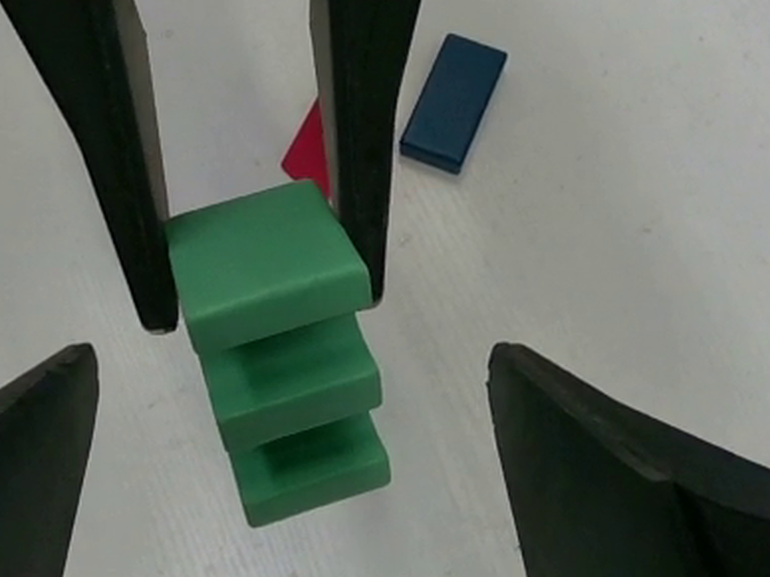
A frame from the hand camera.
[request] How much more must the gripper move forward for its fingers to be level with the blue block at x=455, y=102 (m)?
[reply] 0.192
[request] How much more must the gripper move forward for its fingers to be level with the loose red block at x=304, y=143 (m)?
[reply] 0.186
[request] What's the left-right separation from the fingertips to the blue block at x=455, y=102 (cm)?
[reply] right: 6.8
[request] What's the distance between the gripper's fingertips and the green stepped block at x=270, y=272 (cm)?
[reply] 2.1
